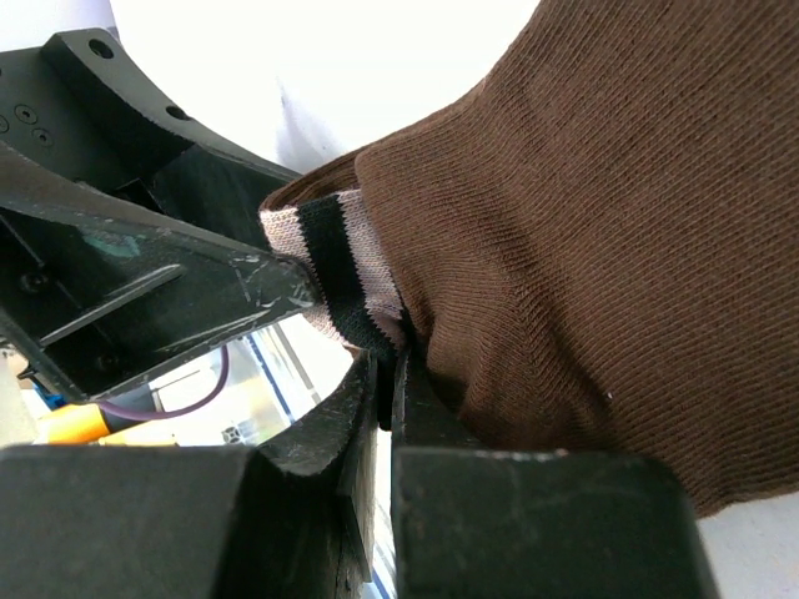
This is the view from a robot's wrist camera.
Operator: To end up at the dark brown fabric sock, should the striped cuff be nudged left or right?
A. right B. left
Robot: A
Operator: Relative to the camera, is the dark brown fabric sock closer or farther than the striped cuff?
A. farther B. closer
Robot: B
